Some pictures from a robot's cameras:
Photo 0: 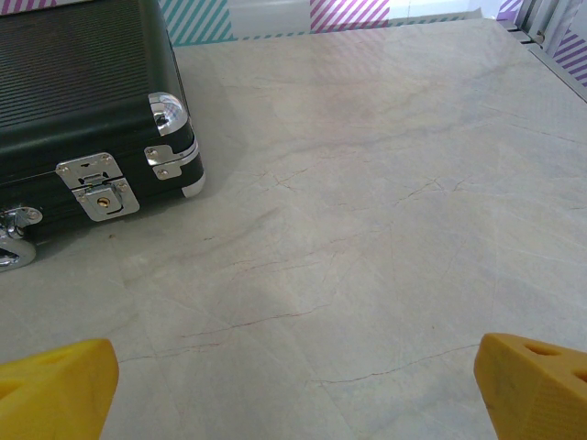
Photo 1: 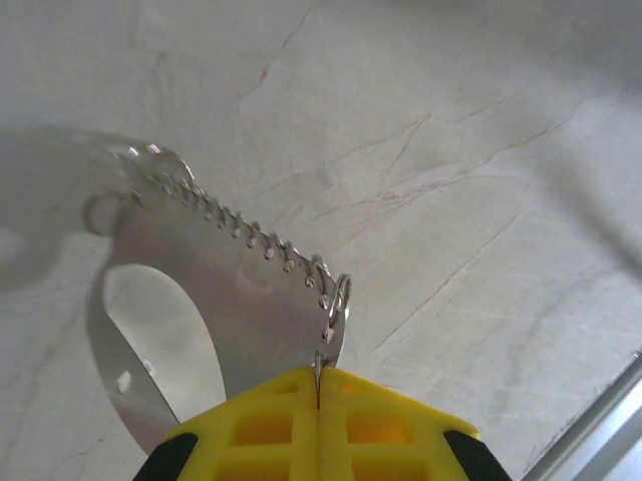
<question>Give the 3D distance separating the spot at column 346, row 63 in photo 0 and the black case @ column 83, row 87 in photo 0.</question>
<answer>Taking depth into account, the spot at column 346, row 63 in photo 0 and the black case @ column 83, row 87 in photo 0 are 23.3 cm apart.</answer>
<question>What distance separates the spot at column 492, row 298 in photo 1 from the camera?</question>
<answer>The spot at column 492, row 298 in photo 1 has a depth from the camera of 19.7 cm.</answer>
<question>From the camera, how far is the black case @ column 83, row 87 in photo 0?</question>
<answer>The black case @ column 83, row 87 in photo 0 sits 18.9 cm from the camera.</answer>
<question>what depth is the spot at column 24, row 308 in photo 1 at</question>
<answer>From the lens, the spot at column 24, row 308 in photo 1 is about 19.2 cm away.</answer>
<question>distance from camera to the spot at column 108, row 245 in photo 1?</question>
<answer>The range from the camera to the spot at column 108, row 245 in photo 1 is 19.6 cm.</answer>
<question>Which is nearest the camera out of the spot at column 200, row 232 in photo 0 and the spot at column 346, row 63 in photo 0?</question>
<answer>Measured from the camera, the closer of the spot at column 200, row 232 in photo 0 and the spot at column 346, row 63 in photo 0 is the spot at column 200, row 232 in photo 0.</answer>
